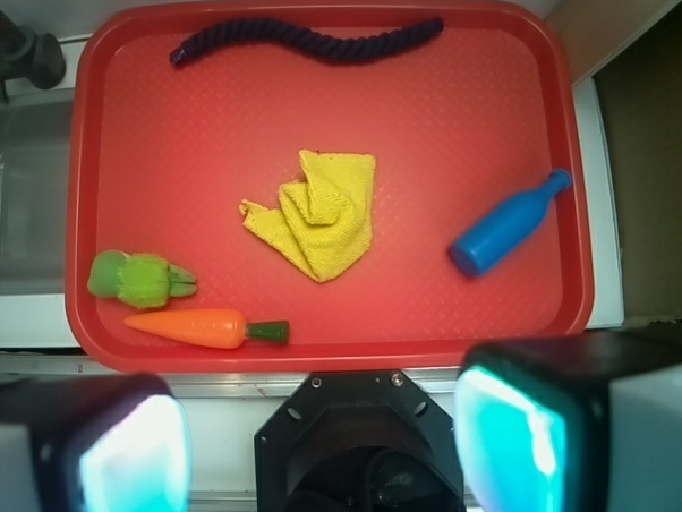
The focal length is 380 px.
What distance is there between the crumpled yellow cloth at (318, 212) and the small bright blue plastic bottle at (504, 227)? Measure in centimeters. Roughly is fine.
14 cm
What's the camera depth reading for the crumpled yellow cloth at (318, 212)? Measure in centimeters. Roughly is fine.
26 cm
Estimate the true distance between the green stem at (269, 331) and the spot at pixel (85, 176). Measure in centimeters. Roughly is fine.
19 cm
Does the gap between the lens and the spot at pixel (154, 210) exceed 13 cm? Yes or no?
Yes
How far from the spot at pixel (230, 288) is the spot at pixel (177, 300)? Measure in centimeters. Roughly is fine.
4 cm
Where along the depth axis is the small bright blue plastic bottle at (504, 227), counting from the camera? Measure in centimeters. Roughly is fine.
28 cm
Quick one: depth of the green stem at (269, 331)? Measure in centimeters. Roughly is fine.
28 cm
